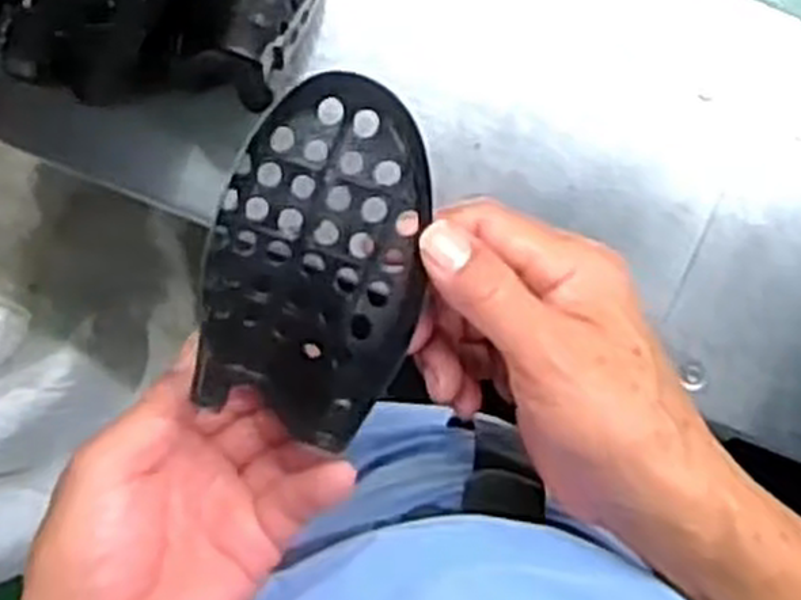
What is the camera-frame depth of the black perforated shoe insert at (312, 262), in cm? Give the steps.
Edge pixels: (381, 86), (268, 408)
True size parallel to the image plane ≈ 13.0 cm
Size in pixels = √((381 - 268)² + (408 - 86)²) = 341 px
Focal length ≈ 1080 px
Distance from the camera = focal length × true size / size in pixels = 1080 × 13.0 / 341 = 41.2 cm
